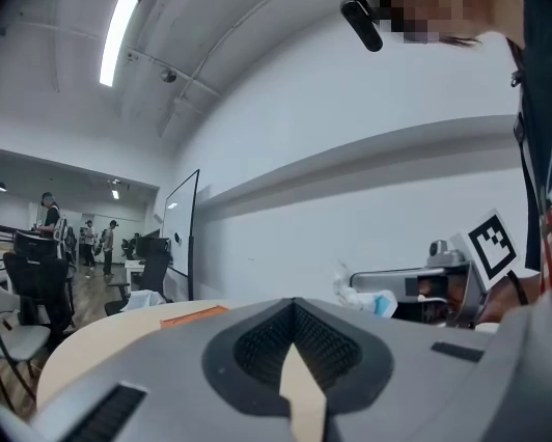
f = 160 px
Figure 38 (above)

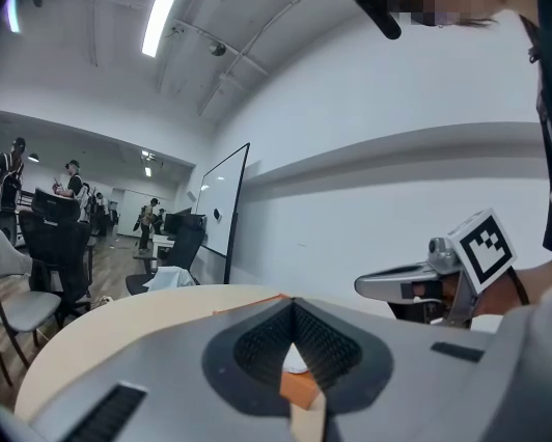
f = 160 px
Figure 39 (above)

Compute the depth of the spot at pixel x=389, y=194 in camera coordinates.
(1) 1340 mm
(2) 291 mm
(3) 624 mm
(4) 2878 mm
3
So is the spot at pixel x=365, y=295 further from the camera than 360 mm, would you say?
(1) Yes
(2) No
2
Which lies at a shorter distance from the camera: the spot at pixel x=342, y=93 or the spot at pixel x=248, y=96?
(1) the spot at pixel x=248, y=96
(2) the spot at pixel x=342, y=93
2
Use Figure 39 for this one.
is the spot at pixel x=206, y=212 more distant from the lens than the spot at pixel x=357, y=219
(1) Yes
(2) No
1
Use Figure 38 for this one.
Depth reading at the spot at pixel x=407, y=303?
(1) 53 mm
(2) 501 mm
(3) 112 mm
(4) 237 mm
3
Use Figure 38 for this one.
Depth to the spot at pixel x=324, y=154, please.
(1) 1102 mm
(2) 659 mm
2
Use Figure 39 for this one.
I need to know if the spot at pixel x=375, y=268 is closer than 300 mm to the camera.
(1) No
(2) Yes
1
